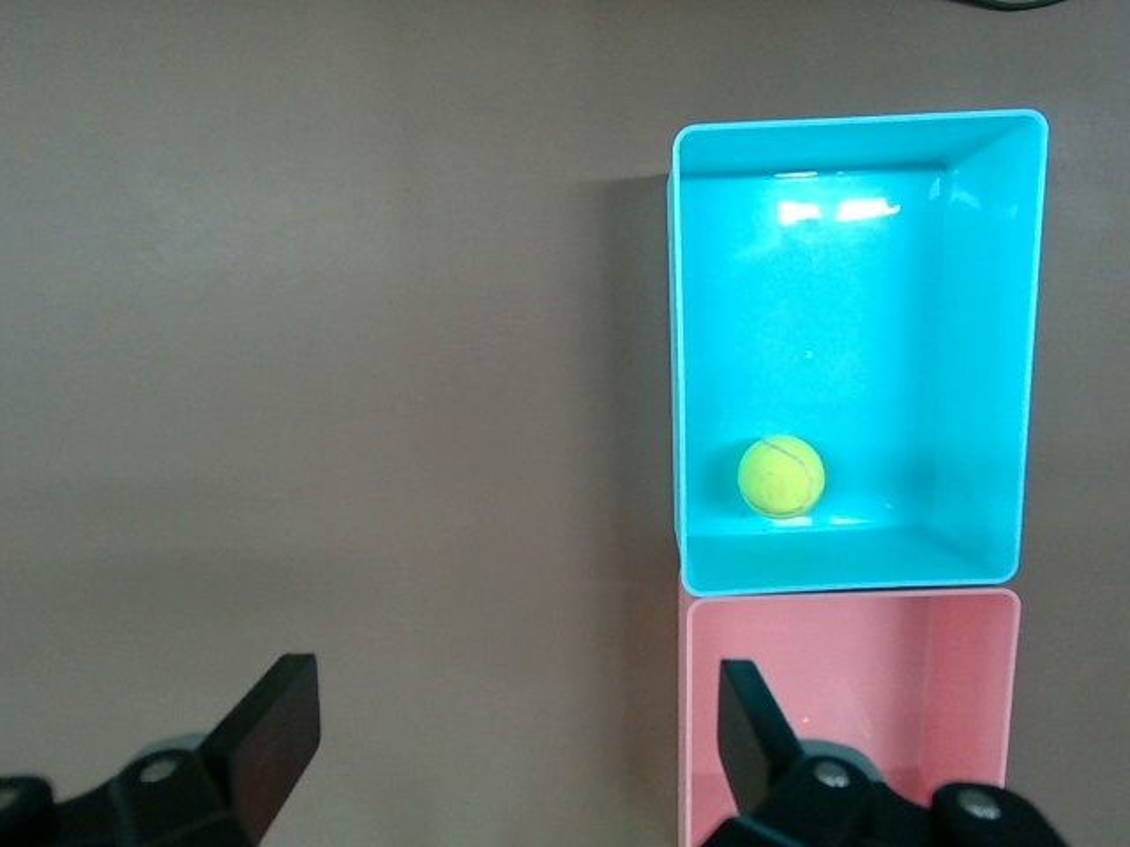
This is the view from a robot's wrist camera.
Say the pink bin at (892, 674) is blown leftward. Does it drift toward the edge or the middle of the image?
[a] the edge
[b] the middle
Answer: b
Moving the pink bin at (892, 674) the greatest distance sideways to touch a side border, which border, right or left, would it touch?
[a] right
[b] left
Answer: b
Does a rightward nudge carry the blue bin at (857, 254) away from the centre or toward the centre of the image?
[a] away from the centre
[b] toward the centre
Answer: a
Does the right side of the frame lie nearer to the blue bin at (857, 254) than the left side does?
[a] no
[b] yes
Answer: b
